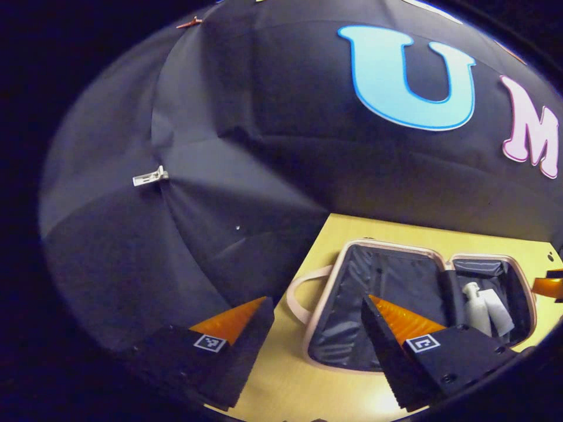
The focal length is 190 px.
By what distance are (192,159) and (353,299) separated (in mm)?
494

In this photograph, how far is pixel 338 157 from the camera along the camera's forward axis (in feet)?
1.332

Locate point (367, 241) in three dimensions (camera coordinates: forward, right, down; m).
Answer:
(0.371, 0.185, 0.077)

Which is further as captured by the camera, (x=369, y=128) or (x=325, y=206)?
(x=325, y=206)

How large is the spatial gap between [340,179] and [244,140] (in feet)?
0.883

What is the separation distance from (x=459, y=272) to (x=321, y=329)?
355 mm

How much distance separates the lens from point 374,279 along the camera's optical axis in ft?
0.985

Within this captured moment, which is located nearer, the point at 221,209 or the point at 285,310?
the point at 285,310

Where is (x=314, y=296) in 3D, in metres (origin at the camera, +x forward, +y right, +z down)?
(0.328, 0.058, 0.191)

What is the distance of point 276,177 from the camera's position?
49.7 cm

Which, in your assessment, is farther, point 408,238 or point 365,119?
point 408,238

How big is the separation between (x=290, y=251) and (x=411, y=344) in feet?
1.565

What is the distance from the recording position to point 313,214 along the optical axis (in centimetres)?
54.4

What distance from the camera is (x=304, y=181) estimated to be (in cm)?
49.2

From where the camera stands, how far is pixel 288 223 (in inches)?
21.73

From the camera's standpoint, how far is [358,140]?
1.176ft

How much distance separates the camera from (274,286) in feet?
1.453

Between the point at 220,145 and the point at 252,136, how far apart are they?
8.6 centimetres

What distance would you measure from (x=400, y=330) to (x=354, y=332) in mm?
193

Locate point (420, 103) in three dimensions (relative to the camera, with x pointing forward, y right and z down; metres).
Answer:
(0.238, 0.259, -0.254)

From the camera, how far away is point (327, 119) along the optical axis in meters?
0.352
